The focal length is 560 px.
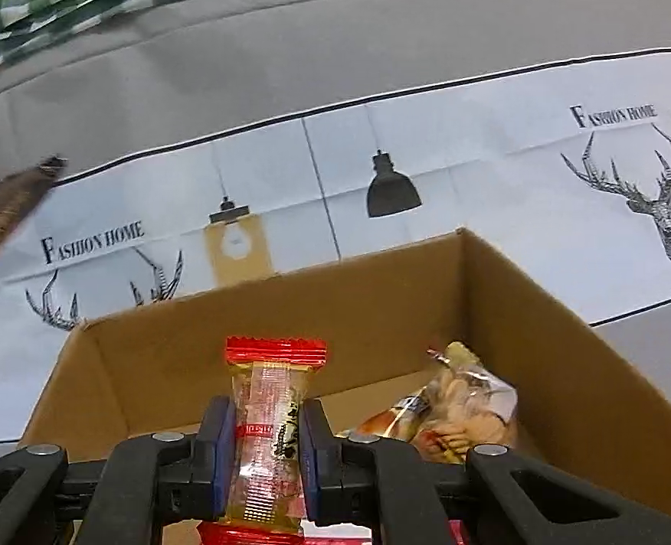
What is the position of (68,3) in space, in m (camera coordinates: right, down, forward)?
(-0.285, -0.300, 0.532)

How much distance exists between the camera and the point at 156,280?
22.50 inches

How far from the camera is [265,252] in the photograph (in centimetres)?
58.0

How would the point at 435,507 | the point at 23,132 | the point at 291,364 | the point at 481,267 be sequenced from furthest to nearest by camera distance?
the point at 23,132 → the point at 481,267 → the point at 291,364 → the point at 435,507

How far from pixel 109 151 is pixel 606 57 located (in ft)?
1.927

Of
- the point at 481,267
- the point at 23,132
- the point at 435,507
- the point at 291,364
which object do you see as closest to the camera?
the point at 435,507

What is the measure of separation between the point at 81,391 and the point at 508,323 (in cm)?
26.9

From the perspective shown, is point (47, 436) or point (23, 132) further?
point (23, 132)

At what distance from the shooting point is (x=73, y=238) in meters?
0.570

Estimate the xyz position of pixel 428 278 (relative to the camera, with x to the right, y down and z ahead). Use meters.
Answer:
(0.064, 0.004, 0.391)

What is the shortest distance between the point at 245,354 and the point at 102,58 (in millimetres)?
524

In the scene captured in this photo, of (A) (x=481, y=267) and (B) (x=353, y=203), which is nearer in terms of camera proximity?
(A) (x=481, y=267)

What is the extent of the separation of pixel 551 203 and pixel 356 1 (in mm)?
301

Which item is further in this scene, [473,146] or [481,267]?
[473,146]

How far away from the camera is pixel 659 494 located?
200 mm

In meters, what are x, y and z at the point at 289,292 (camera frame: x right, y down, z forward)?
(-0.030, 0.013, 0.377)

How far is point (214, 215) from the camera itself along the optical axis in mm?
577

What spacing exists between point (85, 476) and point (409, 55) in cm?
58.9

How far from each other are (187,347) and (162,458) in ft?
0.984

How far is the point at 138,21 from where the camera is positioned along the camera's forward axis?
1.812 feet

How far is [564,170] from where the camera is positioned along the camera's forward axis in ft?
1.927

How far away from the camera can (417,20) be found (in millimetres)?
592

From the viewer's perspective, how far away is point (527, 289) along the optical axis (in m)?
0.307
